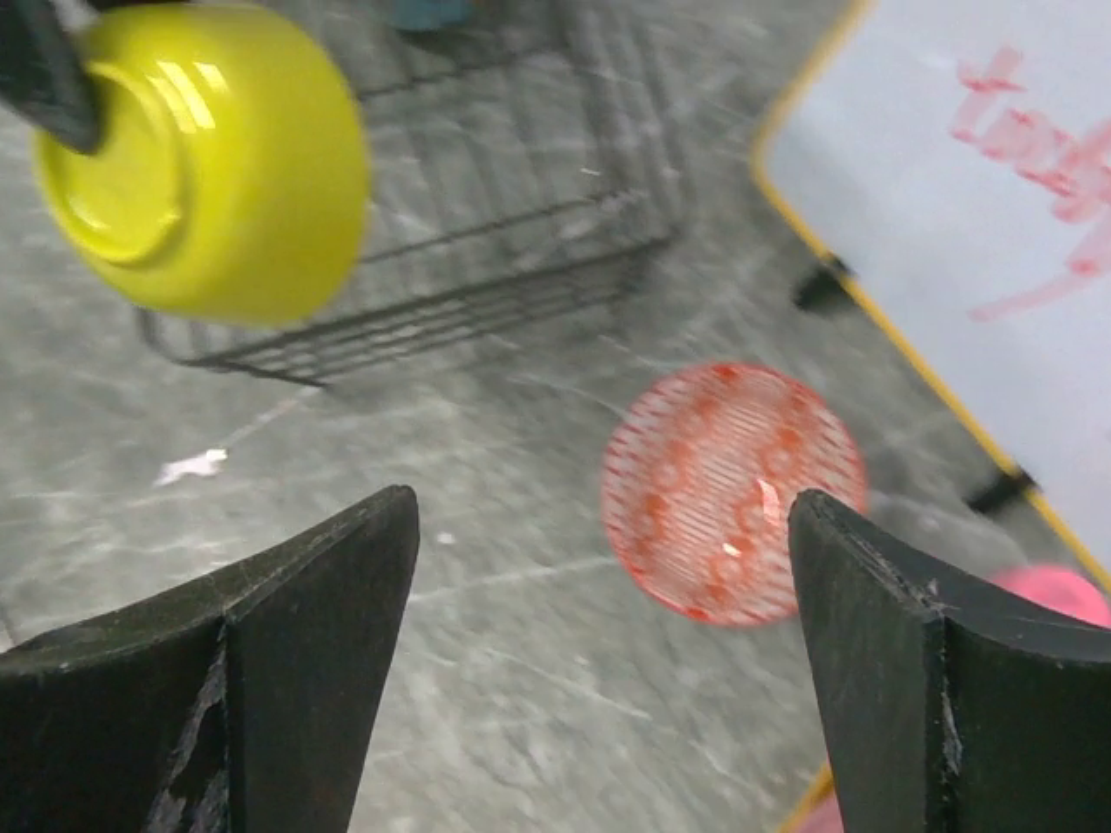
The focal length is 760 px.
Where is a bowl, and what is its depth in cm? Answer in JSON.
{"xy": [210, 207], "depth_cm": 22.2}
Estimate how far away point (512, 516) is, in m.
0.42
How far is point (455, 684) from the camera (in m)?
0.40
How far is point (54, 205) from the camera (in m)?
0.24
